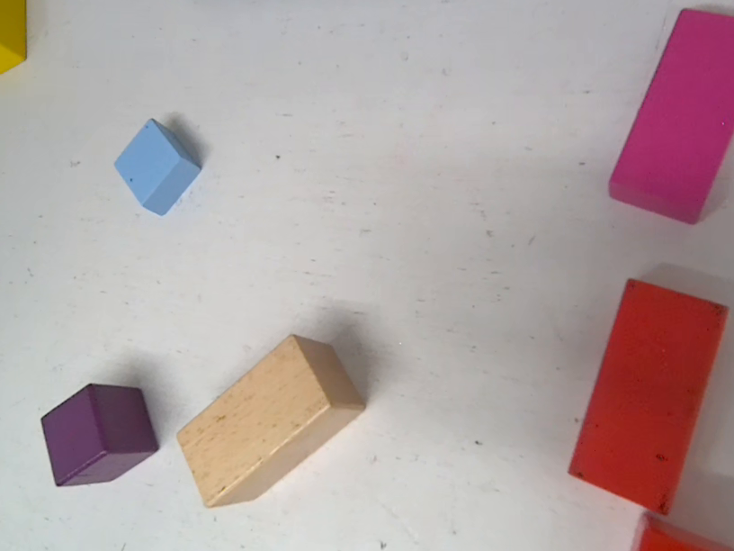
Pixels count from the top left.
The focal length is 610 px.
> Hey, how wide's the blue cube located at [158, 169], in centimetres? Round it.
3 centimeters
> Let me know the depth of the magenta block located at [716, 49]. Use centimetres. Round it.
19 centimeters
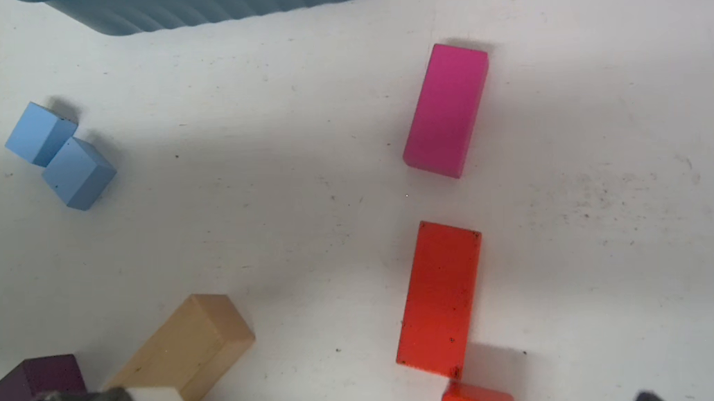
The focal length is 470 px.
> Hey, how wide's the magenta block located at [456, 70], in centimetres? Round it.
3 centimeters
> Let me know the depth of the magenta block located at [456, 70]. Use centimetres. Round it.
24 centimeters
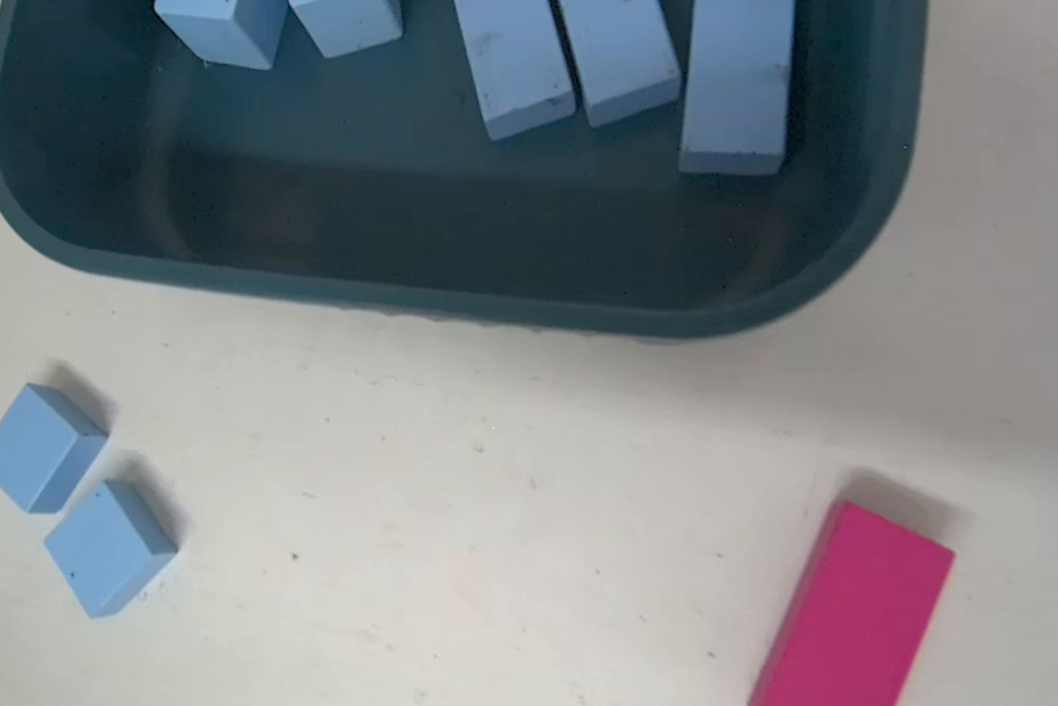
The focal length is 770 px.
> Let me know the depth of the blue cube located at [47, 440]. Use centimetres. Round it.
26 centimeters
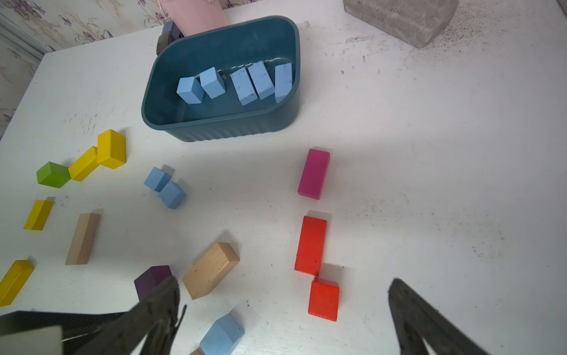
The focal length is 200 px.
> Let me know the depth of the blue cube located at [211, 80]. Use centimetres. Round it.
34 centimeters
